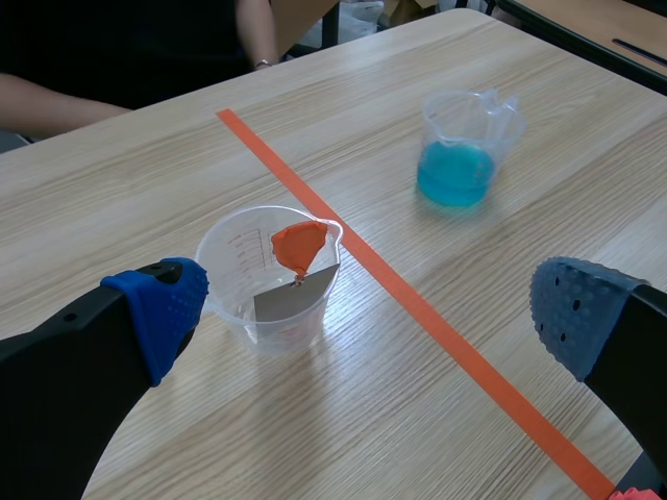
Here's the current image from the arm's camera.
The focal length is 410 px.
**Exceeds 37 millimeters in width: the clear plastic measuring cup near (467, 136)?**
Yes.

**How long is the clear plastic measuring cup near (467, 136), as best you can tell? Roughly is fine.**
112 millimeters.

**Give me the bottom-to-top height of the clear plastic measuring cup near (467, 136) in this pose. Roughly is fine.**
87 millimeters.

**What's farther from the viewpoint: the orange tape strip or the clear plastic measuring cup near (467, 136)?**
The clear plastic measuring cup.

